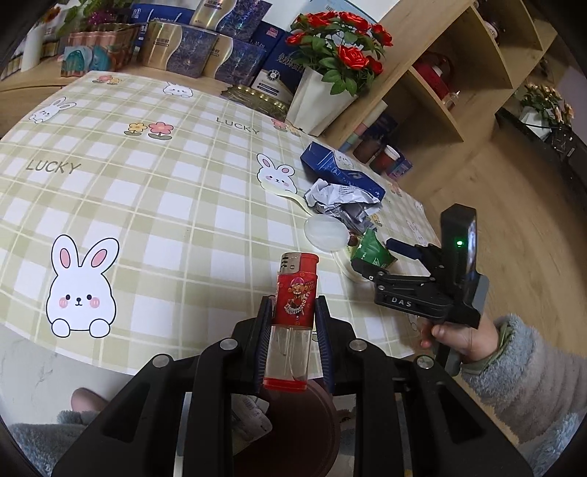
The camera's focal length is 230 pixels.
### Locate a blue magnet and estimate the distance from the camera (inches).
Not in the image

### How far is it from the surface at (249, 225) over to the surface at (180, 207) (inches)?
3.3

### Give a pixel on a red lighter, and its distance along the optical axis in inches.
(293, 316), 4.8 inches

